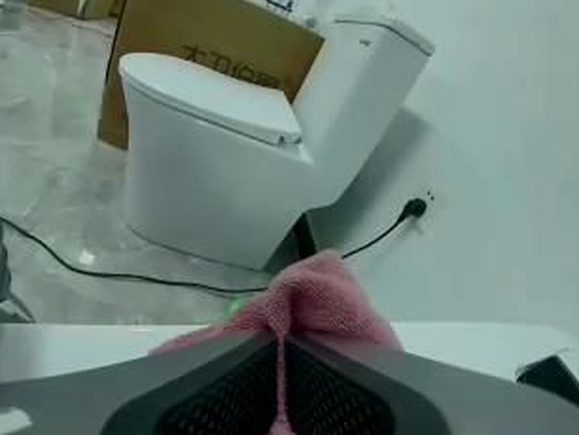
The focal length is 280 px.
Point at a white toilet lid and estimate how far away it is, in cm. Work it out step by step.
Position in the image: (252, 110)
Opposite edges: (119, 67), (298, 124)
Apparent span = √((298 − 119)² + (124 − 67)²) = 188 px
Real span ≈ 40.6 cm
Distance = focal length × real span / apparent span = 280 × 40.6 / 188 = 60.5 cm
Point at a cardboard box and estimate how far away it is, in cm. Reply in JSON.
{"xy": [180, 16], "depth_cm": 78.5}
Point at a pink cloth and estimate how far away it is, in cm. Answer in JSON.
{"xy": [311, 295], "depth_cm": 10.8}
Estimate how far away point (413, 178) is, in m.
0.60
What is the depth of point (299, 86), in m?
0.94
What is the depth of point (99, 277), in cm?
58.1
